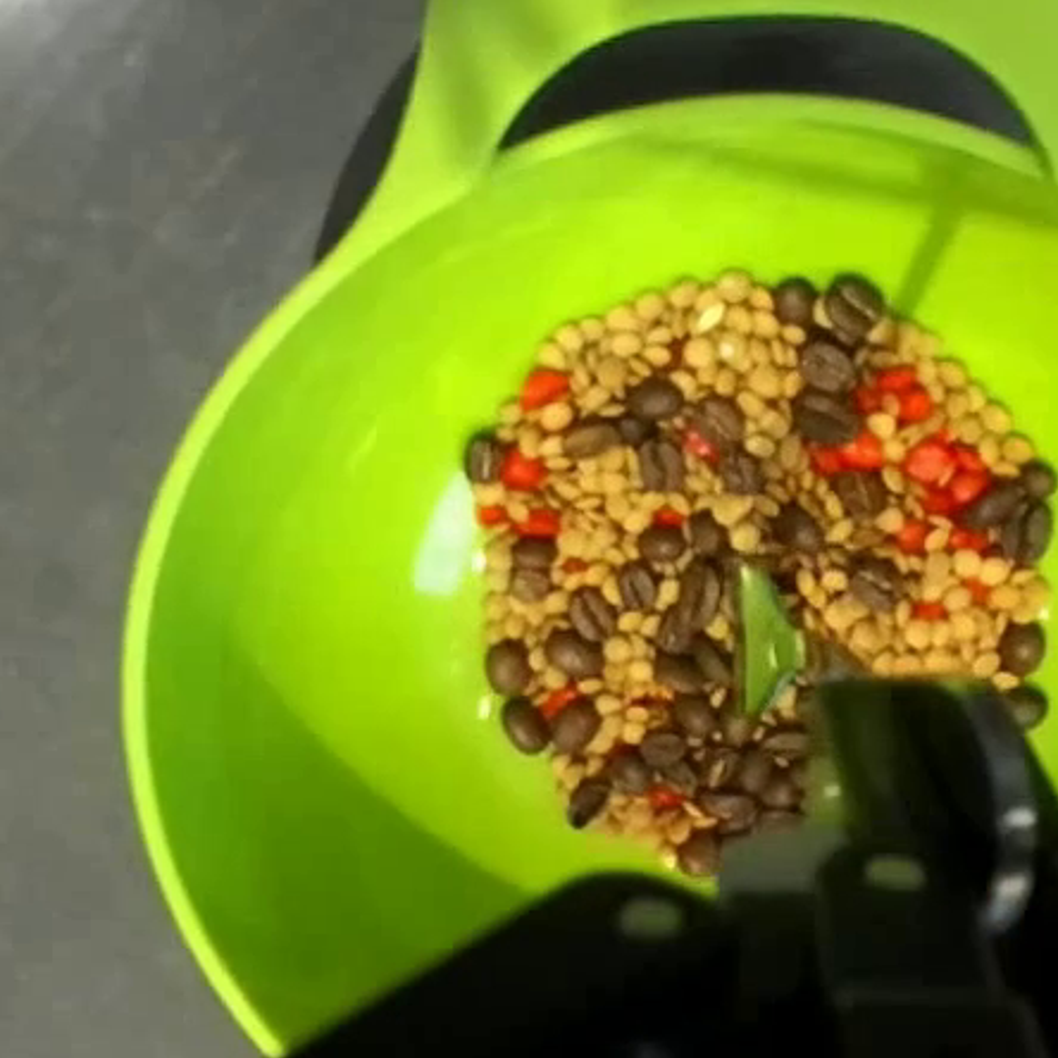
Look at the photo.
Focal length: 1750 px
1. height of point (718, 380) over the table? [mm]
Its height is 16 mm.
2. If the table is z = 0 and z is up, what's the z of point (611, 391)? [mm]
Its height is 15 mm.
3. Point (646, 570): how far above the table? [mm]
It's 16 mm up.
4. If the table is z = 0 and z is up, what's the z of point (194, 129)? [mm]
It's 0 mm up.
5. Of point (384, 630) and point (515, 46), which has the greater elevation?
It's point (515, 46).
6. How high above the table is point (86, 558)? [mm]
Its height is 0 mm.
